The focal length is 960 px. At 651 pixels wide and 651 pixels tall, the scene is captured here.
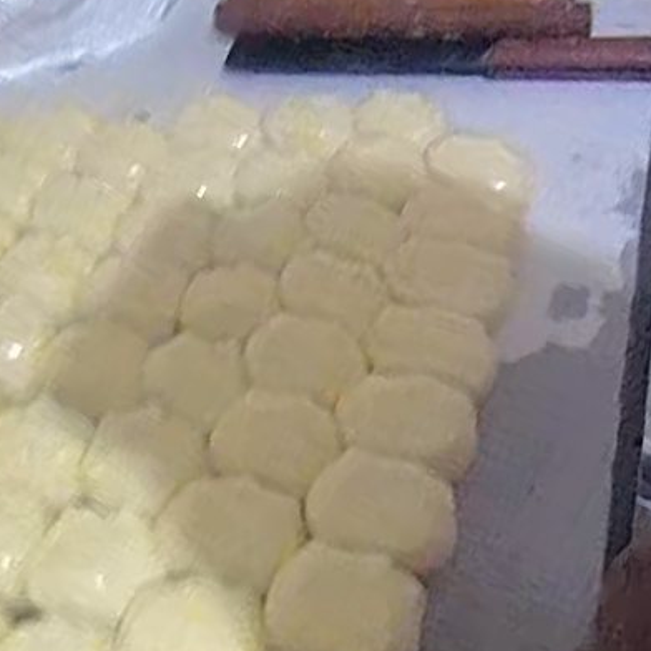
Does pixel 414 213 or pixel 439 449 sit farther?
pixel 414 213

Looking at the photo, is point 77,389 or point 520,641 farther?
point 77,389

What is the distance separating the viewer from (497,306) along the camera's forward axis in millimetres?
490

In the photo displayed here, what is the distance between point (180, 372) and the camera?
48.1cm

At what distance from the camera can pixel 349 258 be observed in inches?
20.24

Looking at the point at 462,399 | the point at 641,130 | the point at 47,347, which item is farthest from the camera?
the point at 641,130

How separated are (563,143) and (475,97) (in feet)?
0.239

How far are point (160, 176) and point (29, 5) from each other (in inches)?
6.92

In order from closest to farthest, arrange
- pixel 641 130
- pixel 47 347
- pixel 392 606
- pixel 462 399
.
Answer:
pixel 392 606
pixel 462 399
pixel 47 347
pixel 641 130

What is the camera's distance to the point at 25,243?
21.74 inches

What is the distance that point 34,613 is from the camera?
424 mm

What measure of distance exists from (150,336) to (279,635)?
0.173 metres

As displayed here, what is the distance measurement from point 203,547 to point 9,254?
0.715 feet

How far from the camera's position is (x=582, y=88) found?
2.061 feet

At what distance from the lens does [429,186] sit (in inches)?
21.29

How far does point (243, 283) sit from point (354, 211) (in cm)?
7.6

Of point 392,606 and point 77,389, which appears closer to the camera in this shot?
point 392,606

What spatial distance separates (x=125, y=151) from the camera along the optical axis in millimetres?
595

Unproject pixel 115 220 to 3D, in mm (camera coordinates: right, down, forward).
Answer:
(-118, -61, 557)

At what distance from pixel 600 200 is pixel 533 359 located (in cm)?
13.5

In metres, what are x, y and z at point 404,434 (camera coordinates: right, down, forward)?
(0.037, 0.050, 0.445)

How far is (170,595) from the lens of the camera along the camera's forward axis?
16.44 inches

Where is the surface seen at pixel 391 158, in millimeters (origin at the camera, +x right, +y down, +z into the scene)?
(39, -98, 554)
